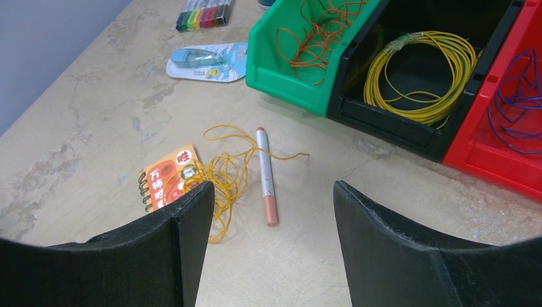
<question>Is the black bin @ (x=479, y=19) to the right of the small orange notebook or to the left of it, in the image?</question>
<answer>right</answer>
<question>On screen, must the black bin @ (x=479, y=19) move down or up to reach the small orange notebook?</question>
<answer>down</answer>
